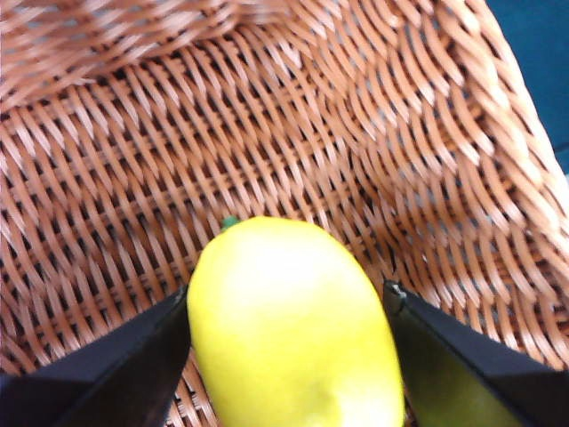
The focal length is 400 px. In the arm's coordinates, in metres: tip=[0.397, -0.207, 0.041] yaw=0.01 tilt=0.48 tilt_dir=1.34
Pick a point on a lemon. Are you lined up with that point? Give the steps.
Lemon: at (293, 342)
Going straight down, the gripper lands at: (290, 295)
Offset right in the image ≈ -0.004 m
Offset up in the image ≈ -0.008 m
Image right, in the arm's axes = (cos(yaw), sin(yaw)) = (cos(0.01), sin(0.01)) = (1.000, 0.010)
Image up, in the arm's axes = (-sin(yaw), cos(yaw)) = (-0.010, 1.000)
Move = offset right × image right + offset up × image up = -0.004 × (1.000, 0.010) + (-0.008) × (-0.010, 1.000) = (-0.004, -0.008) m
New position = tip + move = (0.397, -0.207) + (-0.004, -0.008) = (0.393, -0.215) m
Length of the move = √((-0.004)² + (-0.008)²) = 0.009 m
Lined up (within 0.02 m)? 0.009 < 0.02, so yes
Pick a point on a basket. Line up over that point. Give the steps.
Basket: at (376, 120)
Going straight down, the gripper lands at: (290, 295)
Offset right in the image ≈ 0.032 m
Offset up in the image ≈ 0.061 m
Image right, in the arm's axes = (cos(yaw), sin(yaw)) = (cos(0.01), sin(0.01)) = (1.000, 0.010)
Image up, in the arm's axes = (-sin(yaw), cos(yaw)) = (-0.010, 1.000)
Move = offset right × image right + offset up × image up = 0.032 × (1.000, 0.010) + 0.061 × (-0.010, 1.000) = (0.031, 0.061) m
New position = tip + move = (0.397, -0.207) + (0.031, 0.061) = (0.428, -0.146) m
Length of the move = √(0.031² + 0.061²) = 0.068 m
Lined up to begin with (within 0.02 m)? 0.068 ≥ 0.02, so no
